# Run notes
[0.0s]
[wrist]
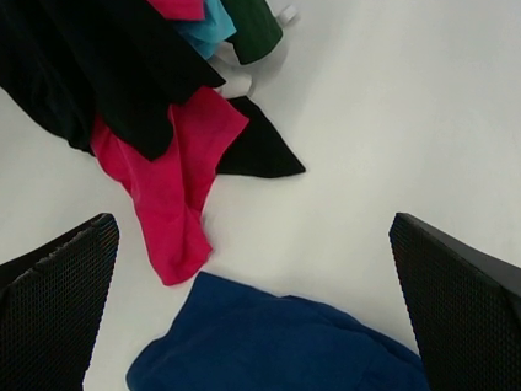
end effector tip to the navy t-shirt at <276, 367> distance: 30 cm
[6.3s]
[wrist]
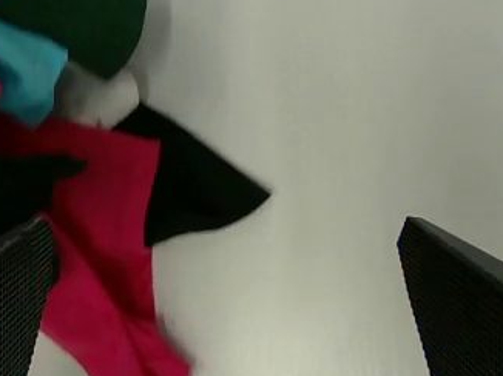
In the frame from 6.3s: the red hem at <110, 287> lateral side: left
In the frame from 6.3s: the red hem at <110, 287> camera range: 45 cm
